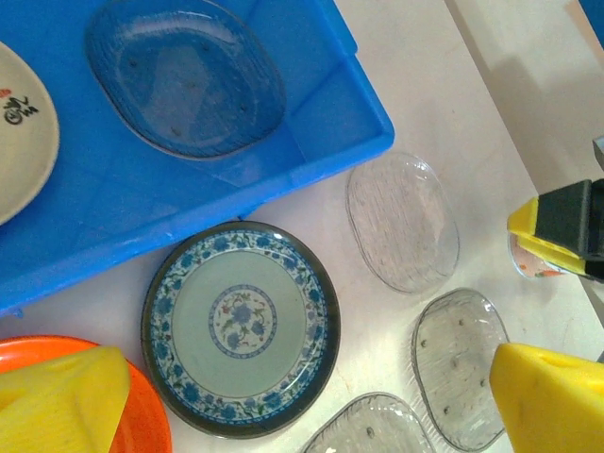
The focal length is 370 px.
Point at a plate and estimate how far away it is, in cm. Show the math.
Pixel: (240, 329)
Edge pixels: (142, 329), (339, 329)
Size in pixels = 339 − 142 = 197 px
Actual size ≈ 14.9 cm
Depth = focal length × actual size / size in pixels = 370 × 14.9 / 197 = 28.0 cm
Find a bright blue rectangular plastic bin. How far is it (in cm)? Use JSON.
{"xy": [118, 198], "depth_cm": 25.4}
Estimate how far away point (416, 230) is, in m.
0.40
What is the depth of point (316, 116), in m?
0.31
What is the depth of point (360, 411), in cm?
30.4
